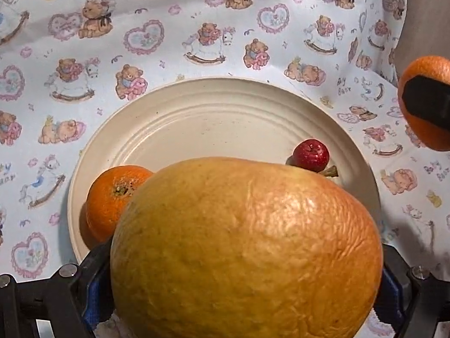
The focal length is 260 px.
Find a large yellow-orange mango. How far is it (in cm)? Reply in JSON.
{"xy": [246, 275], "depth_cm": 5.5}
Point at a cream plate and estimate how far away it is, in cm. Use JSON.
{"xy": [218, 115], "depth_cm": 21.0}
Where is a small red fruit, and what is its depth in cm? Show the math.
Location: (311, 155)
Edges: (294, 149), (329, 160)
Apparent size = √((329 − 294)² + (160 − 149)²) = 37 px
True size ≈ 2.6 cm
Depth = focal length × true size ÷ apparent size = 260 × 2.6 ÷ 37 = 18.3 cm
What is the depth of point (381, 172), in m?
0.21
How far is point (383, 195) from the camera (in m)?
0.19
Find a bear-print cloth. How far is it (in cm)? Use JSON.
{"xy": [115, 29], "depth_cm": 18.1}
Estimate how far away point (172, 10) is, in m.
0.20
